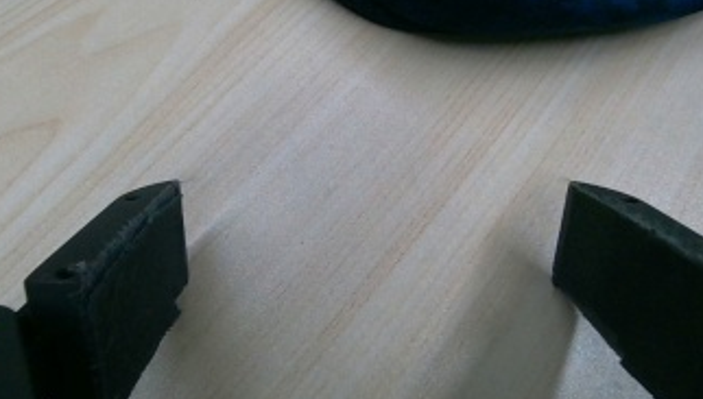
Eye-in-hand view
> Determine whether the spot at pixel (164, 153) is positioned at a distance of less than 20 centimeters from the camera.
Yes.
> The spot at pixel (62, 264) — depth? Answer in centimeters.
6.1 centimeters.
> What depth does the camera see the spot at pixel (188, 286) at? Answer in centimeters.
10.5 centimeters.
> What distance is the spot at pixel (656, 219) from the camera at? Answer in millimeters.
76 millimeters.
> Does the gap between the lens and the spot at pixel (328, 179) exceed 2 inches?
Yes.
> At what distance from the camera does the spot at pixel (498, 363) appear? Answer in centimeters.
10.2 centimeters.
